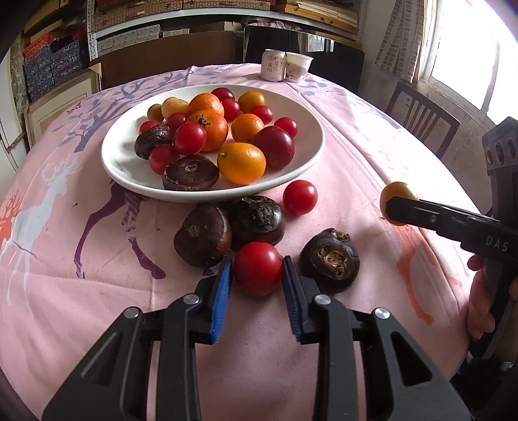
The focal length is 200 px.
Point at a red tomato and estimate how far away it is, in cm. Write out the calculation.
Pixel: (301, 195)
Edge pixels: (300, 179), (300, 215)
Size in pixels = 215 - 179 = 36 px
Physical size ≈ 2.9 cm
Depth = focal length * physical size / size in pixels = 200 * 2.9 / 36 = 16.1 cm
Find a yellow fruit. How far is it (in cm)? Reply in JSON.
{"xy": [242, 163], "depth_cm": 14.7}
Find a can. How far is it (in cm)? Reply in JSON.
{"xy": [274, 59], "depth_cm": 39.8}
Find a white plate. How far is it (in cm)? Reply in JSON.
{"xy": [132, 171], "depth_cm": 17.2}
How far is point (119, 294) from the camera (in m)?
0.109
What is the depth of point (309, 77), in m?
0.505
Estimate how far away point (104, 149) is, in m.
0.153
